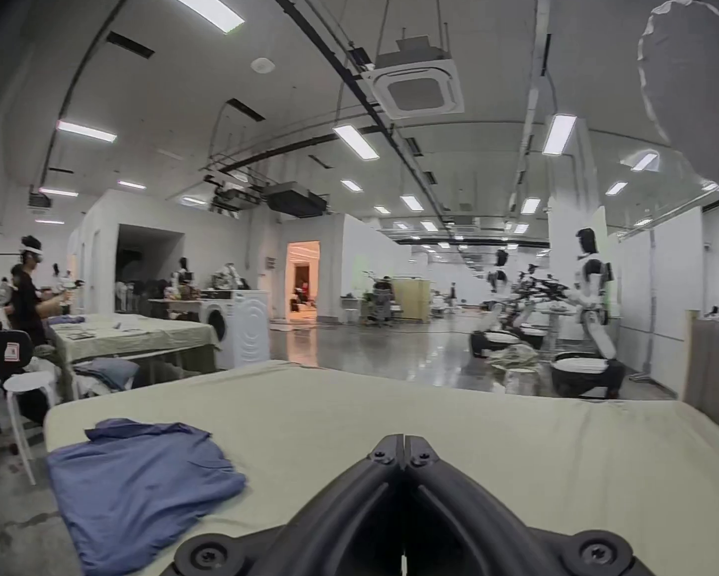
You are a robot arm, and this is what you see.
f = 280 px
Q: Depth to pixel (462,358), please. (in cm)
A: 377.7 centimetres
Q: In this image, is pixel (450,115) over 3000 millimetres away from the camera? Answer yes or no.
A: yes
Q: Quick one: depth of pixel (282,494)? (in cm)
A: 39.1 centimetres
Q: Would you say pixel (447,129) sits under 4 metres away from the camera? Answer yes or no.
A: no
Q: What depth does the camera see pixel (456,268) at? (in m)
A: 8.101 metres
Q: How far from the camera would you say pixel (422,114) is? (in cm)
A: 332.0 centimetres
